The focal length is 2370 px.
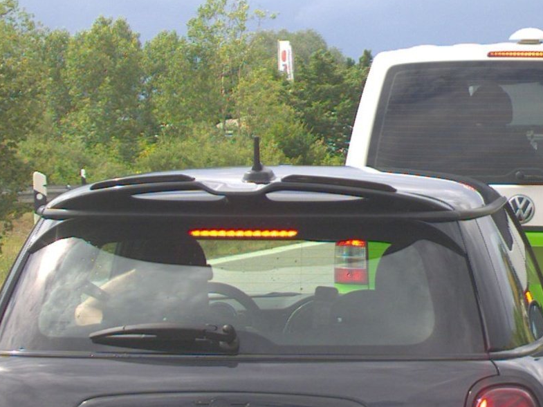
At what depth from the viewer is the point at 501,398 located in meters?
5.22

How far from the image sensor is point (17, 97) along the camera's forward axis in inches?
1333

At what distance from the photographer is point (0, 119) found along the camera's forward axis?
34066 millimetres

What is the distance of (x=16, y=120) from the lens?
3465 cm

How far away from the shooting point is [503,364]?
5288mm
